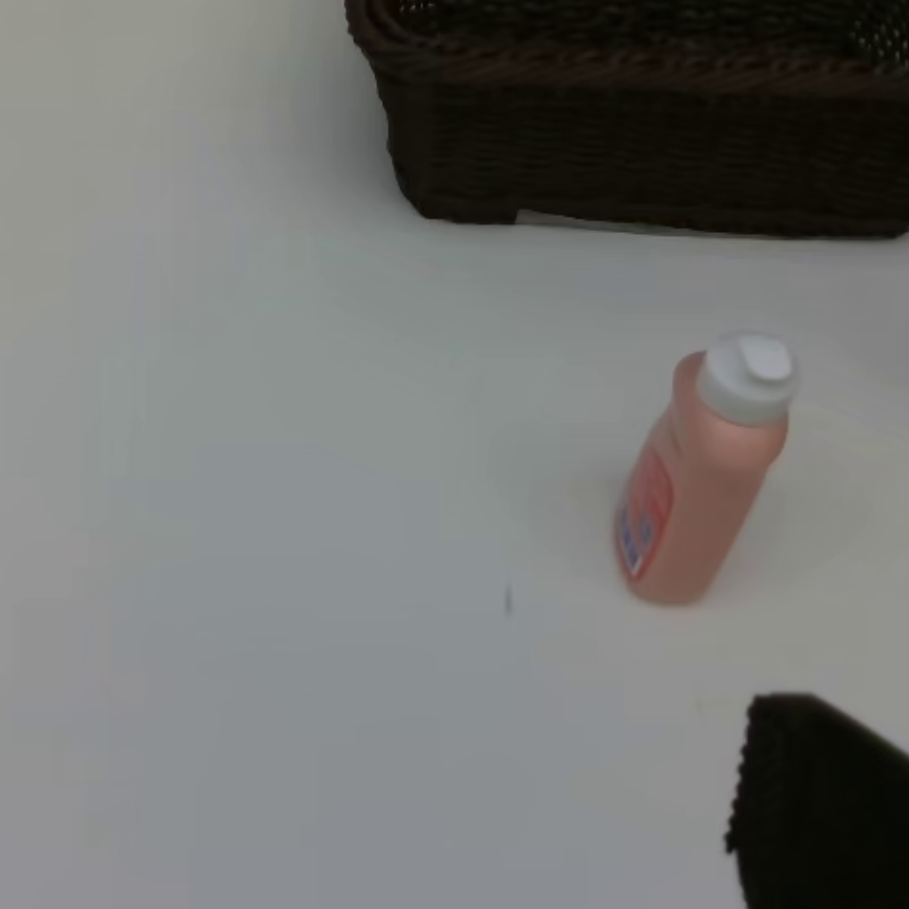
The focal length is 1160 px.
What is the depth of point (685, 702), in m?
0.390
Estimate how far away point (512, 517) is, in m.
0.435
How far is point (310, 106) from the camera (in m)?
0.585
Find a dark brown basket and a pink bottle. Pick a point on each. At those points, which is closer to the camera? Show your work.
Dark brown basket: at (729, 110), depth ≈ 45.7 cm
Pink bottle: at (712, 448), depth ≈ 34.2 cm
Comparison: 34.2 < 45.7
Closer to the camera: pink bottle
